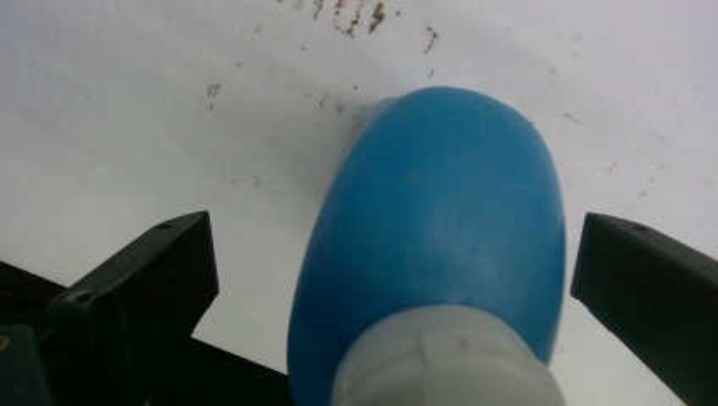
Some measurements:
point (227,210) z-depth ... 23.0 centimetres
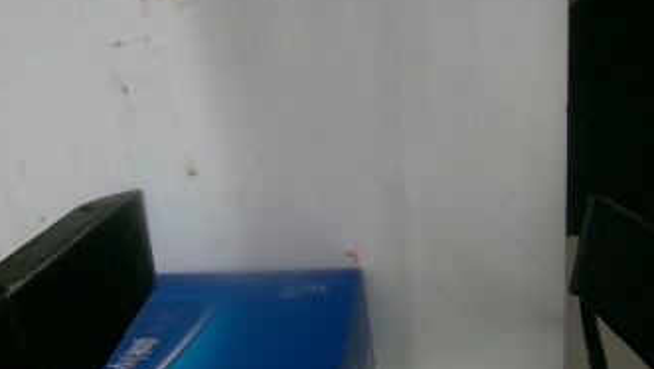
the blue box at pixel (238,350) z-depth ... 24.1 centimetres
